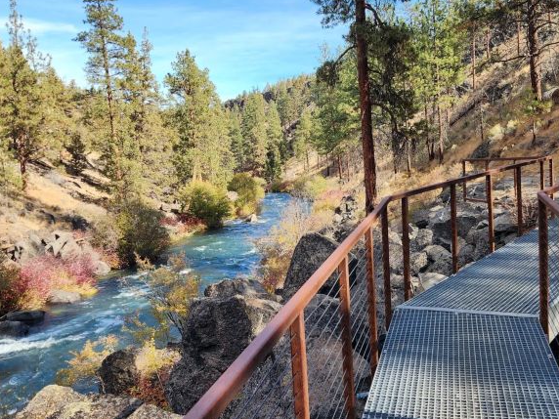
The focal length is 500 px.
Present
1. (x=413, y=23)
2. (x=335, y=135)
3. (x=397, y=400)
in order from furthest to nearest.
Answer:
(x=335, y=135) > (x=413, y=23) > (x=397, y=400)

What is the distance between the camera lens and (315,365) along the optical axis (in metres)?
5.33

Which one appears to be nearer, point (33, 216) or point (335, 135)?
point (33, 216)

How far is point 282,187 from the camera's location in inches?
2754

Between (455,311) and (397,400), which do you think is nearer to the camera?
(397,400)

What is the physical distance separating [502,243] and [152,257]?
17364 millimetres

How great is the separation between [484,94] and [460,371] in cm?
3796

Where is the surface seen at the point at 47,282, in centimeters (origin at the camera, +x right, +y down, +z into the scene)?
(-811, 257, 1792)

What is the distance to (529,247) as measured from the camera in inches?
295

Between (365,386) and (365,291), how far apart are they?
225 cm

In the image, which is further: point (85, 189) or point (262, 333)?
point (85, 189)

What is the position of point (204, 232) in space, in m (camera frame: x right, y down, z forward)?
(-4.66, 1.47, 31.74)

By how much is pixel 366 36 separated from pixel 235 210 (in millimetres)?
27910

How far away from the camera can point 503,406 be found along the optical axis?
320 cm

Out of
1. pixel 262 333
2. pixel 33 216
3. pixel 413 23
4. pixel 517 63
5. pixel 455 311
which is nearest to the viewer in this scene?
pixel 262 333

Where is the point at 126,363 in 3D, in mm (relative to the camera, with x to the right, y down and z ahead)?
(-2655, 2688, 8843)

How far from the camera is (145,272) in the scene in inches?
827

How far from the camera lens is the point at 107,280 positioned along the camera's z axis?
67.4ft

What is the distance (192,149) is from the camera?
126 feet

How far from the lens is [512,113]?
24437 millimetres

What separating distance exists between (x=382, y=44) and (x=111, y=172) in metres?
21.9

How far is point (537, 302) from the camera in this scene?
4.88m

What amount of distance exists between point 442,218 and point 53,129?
81.9 feet
